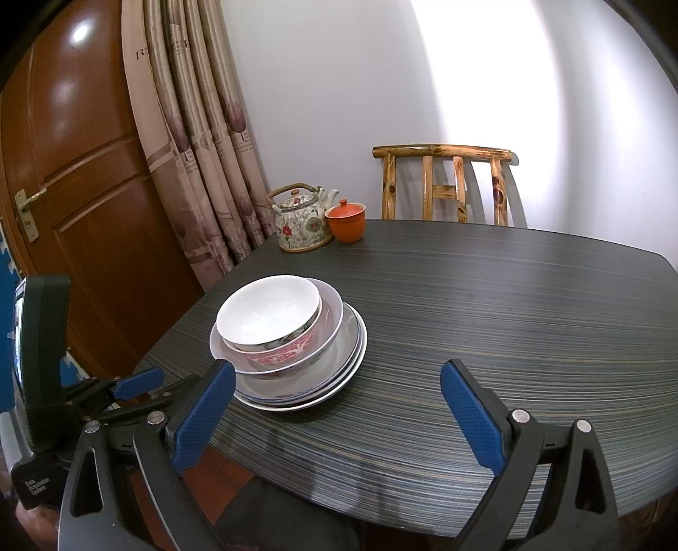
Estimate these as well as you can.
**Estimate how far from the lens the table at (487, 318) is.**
309 mm

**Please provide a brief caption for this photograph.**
Stacked dishes and a teapot on a dark table

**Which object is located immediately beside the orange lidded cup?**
A decorated teapot

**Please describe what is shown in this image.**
A gripper with blue pads is positioned at a dark, striped table holding a stack of bowls and plates, a decorated teapot and an orange lidded cup, with a wooden chair, a curtain and a wooden door in the background.

